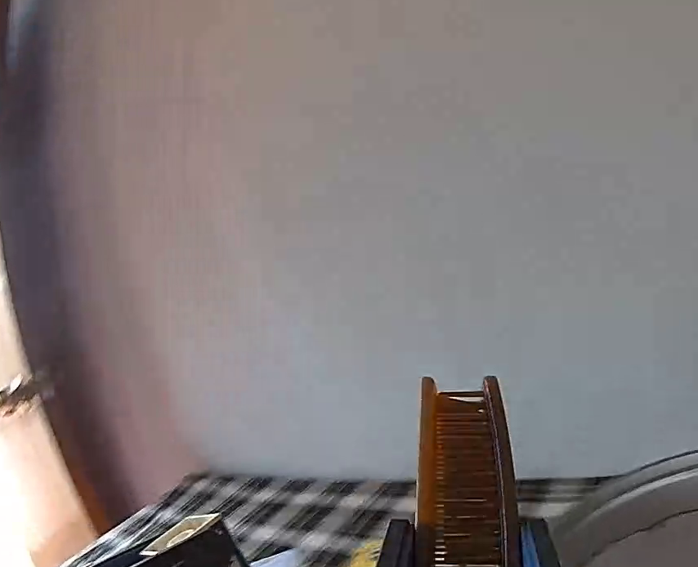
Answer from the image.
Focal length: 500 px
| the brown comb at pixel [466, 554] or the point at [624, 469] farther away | The point at [624, 469]. |
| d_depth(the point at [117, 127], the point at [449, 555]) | 593 mm. |
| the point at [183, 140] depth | 602 mm. |
